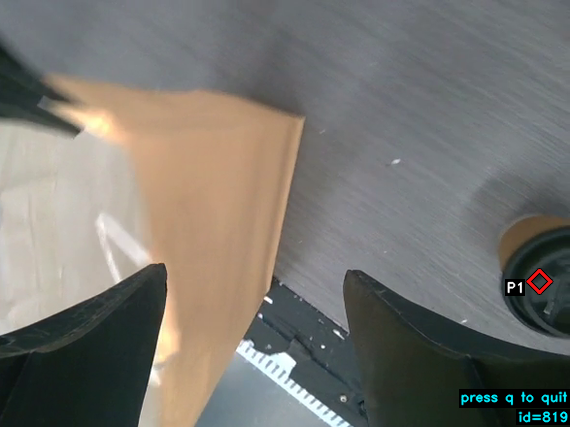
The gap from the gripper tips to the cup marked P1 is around 23.7 cm.
